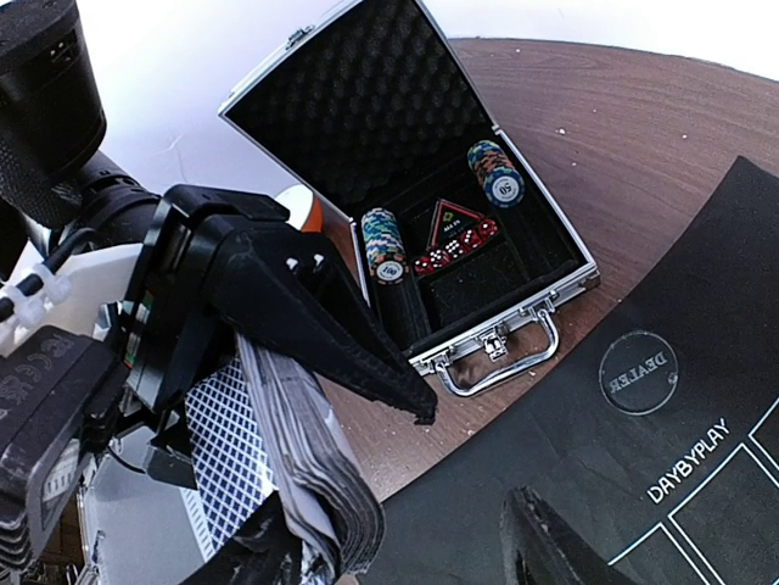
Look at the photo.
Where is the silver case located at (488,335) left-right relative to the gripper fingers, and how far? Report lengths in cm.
7.3 to the right
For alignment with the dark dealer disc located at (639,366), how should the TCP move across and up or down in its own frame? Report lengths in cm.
17.7 to the right, 6.8 down
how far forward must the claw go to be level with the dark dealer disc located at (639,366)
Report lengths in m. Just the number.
0.156
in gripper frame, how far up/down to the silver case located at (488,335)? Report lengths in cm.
7.5 down
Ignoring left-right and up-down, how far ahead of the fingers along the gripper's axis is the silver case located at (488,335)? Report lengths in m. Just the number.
0.220
